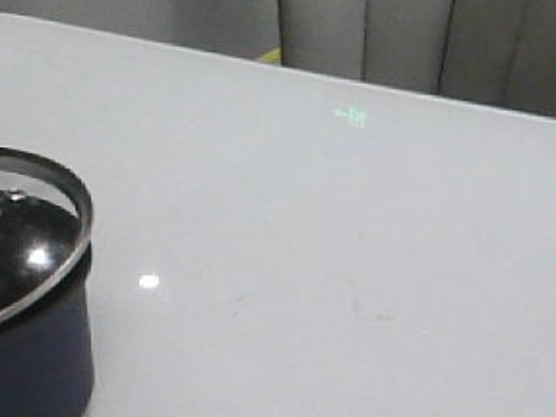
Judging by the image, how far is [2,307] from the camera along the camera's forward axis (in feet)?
1.358

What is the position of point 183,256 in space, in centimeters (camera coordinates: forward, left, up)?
(63.5, 6.2, -3.2)

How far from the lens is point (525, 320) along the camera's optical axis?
56.1 centimetres

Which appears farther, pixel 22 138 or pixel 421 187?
pixel 22 138

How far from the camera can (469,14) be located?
1.283 metres

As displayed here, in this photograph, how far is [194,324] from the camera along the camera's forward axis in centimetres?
56.3

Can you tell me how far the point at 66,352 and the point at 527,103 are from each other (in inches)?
35.29

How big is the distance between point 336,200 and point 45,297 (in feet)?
1.048

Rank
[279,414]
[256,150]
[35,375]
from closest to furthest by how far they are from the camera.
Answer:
[35,375]
[279,414]
[256,150]

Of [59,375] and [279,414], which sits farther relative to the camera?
[279,414]

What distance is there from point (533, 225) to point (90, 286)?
1.014 feet

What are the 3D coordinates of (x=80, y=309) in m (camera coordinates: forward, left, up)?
(0.454, 0.092, -0.047)

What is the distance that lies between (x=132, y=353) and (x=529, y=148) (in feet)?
1.347

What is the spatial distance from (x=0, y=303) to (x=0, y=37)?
0.699 m

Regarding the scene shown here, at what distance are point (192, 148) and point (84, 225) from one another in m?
0.337

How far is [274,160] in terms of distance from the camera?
77.7 cm

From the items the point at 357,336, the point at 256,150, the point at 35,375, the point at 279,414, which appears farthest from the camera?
the point at 256,150

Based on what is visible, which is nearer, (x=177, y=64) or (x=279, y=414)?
(x=279, y=414)

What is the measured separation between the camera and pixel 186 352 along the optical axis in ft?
1.762

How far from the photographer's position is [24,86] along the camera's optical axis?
92.4cm

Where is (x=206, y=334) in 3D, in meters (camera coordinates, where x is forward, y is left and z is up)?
(0.553, 0.041, -0.073)

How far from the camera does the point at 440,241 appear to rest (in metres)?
0.651

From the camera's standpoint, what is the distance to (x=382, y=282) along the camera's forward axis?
605 mm
